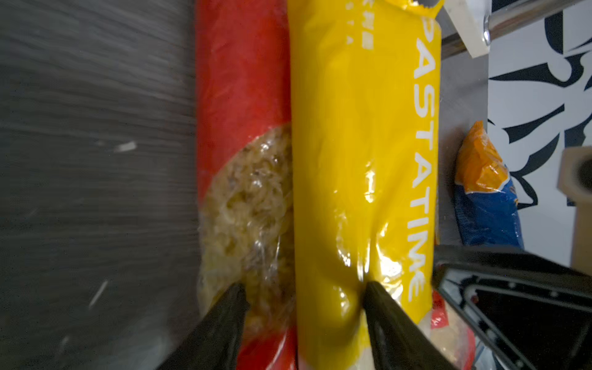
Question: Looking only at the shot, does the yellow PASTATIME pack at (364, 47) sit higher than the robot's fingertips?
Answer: Yes.

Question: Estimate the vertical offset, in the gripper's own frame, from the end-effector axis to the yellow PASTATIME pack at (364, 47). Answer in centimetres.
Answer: The gripper's vertical error to the yellow PASTATIME pack at (364, 47), expressed in its own frame, is 9.4 centimetres up.

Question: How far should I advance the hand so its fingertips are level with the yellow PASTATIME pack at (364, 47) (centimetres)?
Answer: 3.0 centimetres along the approach axis.

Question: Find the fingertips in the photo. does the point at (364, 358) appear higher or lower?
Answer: In the photo, the point at (364, 358) appears lower than the fingertips.

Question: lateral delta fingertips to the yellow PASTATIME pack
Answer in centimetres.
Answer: 2.4 centimetres to the right to line up with the yellow PASTATIME pack.

